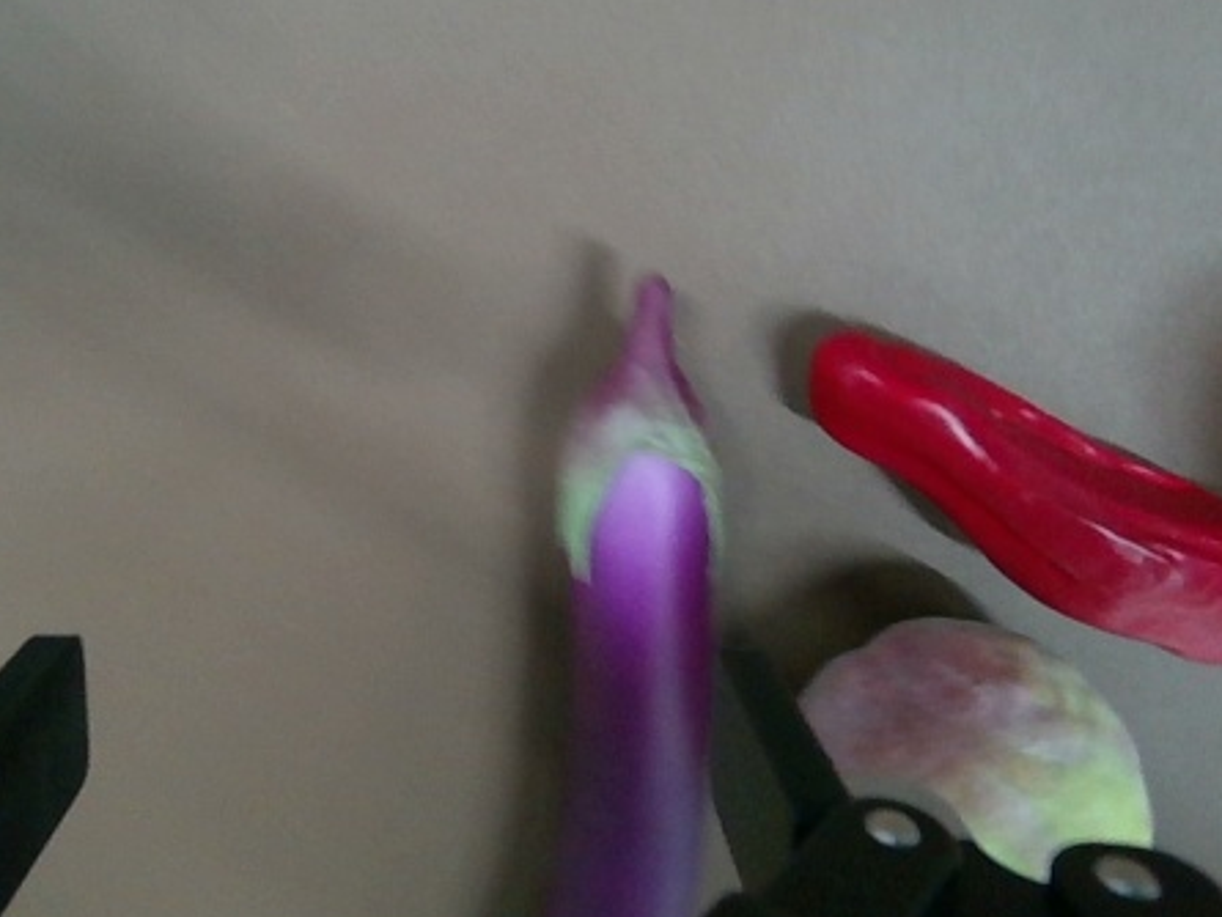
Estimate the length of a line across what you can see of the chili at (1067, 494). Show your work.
Physical size ≈ 3.9 cm
Endpoints: (1025, 587), (1094, 438)
Size in the image = √((1094 - 1025)² + (587 - 438)²) = 164 px
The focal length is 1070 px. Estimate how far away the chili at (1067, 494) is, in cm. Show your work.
Distance from the camera = focal length × physical size / size in the image = 1070 × 3.9 / 164 = 25.4 cm
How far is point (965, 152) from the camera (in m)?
0.257
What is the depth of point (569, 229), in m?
0.266
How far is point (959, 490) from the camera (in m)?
0.248
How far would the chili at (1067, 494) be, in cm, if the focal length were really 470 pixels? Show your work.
Distance from the camera = focal length × physical size / size in the image = 470 × 3.9 / 164 = 11.2 cm
